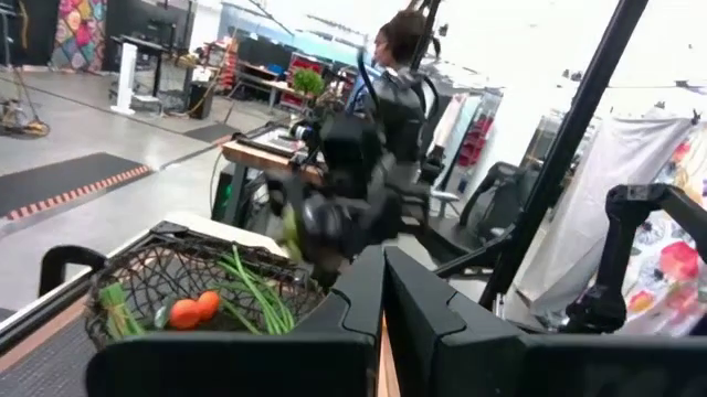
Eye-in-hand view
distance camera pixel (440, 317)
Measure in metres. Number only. 0.06
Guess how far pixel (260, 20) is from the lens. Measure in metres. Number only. 5.30
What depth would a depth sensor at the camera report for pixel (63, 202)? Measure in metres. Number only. 2.40
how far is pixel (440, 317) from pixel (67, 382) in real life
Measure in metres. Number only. 0.54
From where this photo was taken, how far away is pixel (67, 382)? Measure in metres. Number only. 0.42
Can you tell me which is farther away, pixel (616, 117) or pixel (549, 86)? pixel (549, 86)
